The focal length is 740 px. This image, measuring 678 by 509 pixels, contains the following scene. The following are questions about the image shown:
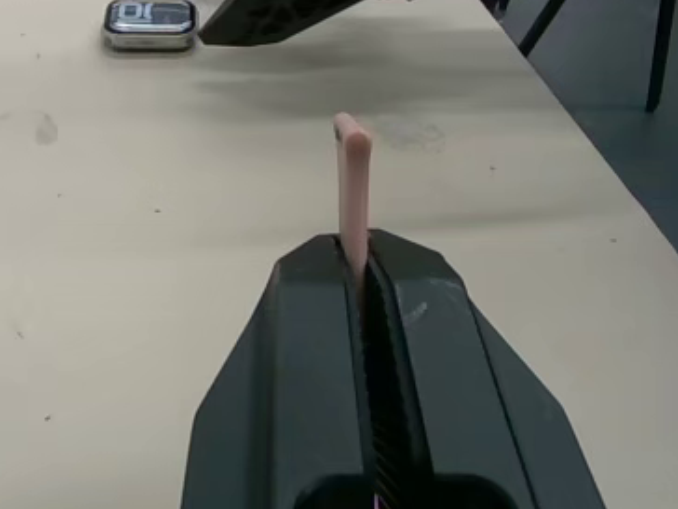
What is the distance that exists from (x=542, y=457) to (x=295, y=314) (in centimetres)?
2.6

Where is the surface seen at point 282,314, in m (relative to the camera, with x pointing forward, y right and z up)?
(0.075, -0.006, -0.006)

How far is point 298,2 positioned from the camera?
279mm

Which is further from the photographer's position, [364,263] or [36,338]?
[36,338]

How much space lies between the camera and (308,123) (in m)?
0.28

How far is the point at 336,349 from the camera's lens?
71 mm

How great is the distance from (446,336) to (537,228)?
18.5 cm

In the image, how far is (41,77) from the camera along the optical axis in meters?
0.28

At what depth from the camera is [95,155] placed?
9.94 inches

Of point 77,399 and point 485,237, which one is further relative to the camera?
point 485,237

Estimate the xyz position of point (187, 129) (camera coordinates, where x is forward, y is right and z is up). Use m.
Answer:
(0.268, -0.057, 0.046)

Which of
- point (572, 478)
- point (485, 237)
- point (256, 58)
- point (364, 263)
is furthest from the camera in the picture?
point (256, 58)

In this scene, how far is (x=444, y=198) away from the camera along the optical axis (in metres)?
0.26

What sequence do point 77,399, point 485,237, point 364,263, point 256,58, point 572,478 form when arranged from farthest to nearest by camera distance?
1. point 256,58
2. point 485,237
3. point 77,399
4. point 364,263
5. point 572,478

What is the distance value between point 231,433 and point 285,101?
234mm

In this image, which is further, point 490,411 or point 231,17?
point 231,17

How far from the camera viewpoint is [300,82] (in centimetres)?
29.7

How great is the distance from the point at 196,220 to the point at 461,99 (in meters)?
0.13

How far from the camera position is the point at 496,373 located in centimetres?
7.2

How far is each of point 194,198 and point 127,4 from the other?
0.12 m

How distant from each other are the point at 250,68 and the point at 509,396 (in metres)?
0.26

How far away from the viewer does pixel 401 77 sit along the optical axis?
0.31m

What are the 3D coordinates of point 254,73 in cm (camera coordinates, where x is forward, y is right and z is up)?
(30.0, -3.6, 7.5)
